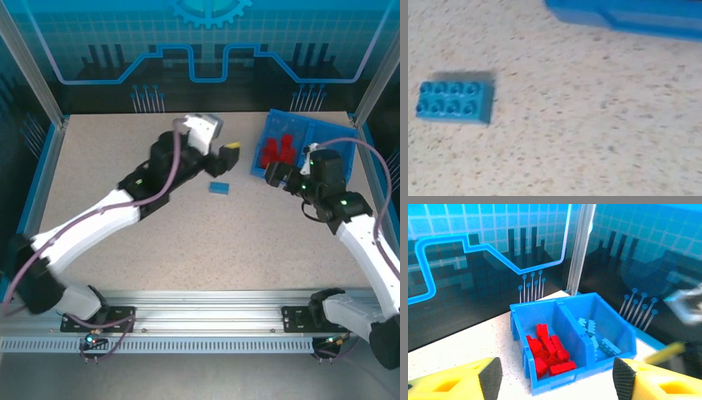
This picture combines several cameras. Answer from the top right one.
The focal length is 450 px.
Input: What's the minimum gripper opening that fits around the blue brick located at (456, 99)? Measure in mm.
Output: approximately 31 millimetres
